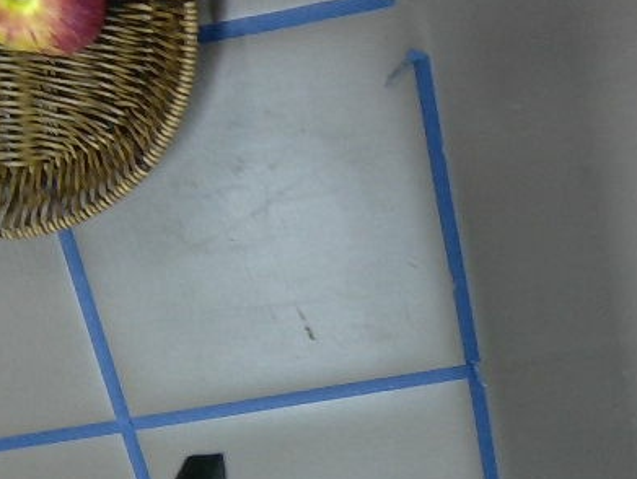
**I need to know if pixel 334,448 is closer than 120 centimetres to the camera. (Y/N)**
Y

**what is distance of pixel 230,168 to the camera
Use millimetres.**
The camera is 449 millimetres from pixel 230,168.

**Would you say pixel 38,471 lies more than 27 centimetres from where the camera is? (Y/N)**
Y

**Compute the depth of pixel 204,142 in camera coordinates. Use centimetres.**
Its depth is about 44.4 centimetres.

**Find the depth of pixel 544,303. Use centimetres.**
I'd estimate 45.7 centimetres.

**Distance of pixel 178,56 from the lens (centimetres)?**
40.4 centimetres.

